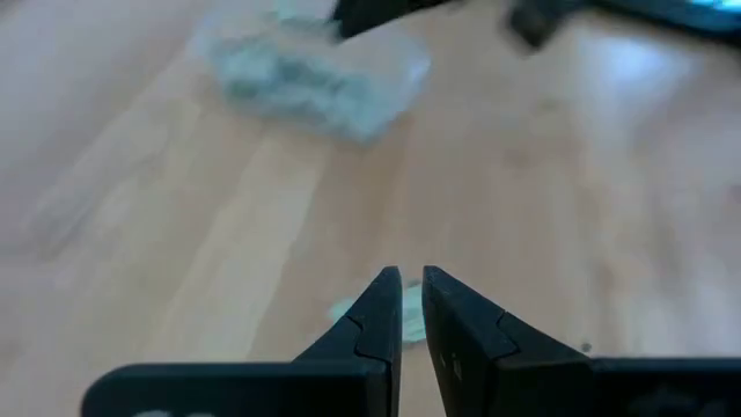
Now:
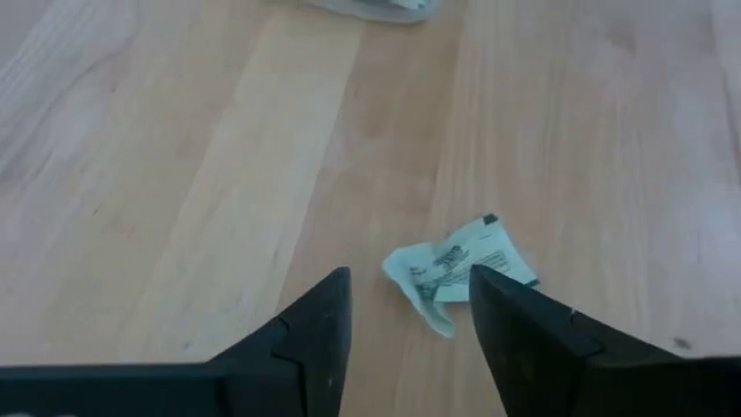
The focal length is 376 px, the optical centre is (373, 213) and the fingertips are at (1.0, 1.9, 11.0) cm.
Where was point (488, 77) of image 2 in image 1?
[416, 180]
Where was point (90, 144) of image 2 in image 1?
[126, 221]
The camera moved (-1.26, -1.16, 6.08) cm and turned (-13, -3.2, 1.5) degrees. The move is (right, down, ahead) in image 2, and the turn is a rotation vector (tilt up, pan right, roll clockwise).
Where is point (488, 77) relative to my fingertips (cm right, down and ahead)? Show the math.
Match in image 1: (416, 180)
Lens distortion: small
Corrected for the turn = (416, 180) rotated by (13, 3.2, -1.5) degrees = (438, 89)
Shift in x = 438 - 488 = -50 px
Pixels from centre = 438 - 373 = 65 px
Depth = (focal length · move right - pixels from centre · move ahead) / shift = (376 · (-1.26) - 65 · 6.08) / (-50) = (-473.76 - 395.2) / (-50) = -868.96 / (-50) = 17.4 cm
Right of the camera = (x - centre x) · depth / focal length = (488 - 373) · 17.4 / 376 = 5.3 cm
Down from the camera = (y - centre y) · depth / focal length = (77 - 213) · 17.4 / 376 = -6.3 cm
From the fingertips = (right, down, depth) - fingertips = (5.3, -6.3, 17.4) - (1.0, 1.9, 11.0) = (4.3, -8.2, 6.4) cm
Between the fingers? no
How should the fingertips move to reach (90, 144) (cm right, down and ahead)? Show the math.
Match in image 1: (126, 221)
Lens distortion: small
Corrected for the turn = (126, 221) rotated by (13, 3.2, -1.5) degrees = (150, 142)
Shift in x = 150 - 90 = 60 px
Pixels from centre = 150 - 373 = -223 px
Depth = (focal length · move right - pixels from centre · move ahead) / shift = (376 · (-1.26) - (-223) · 6.08) / 60 = (-473.76 - (-1355.84)) / 60 = 882.08 / 60 = 14.7 cm
Right of the camera ≈ -11.2 cm
Down from the camera ≈ -2.8 cm
From the fingertips = (right, down, depth) - fingertips = (-11.2, -2.8, 14.7) - (1.0, 1.9, 11.0) = (-12.2, -4.7, 3.7) cm
Between the fingers? no
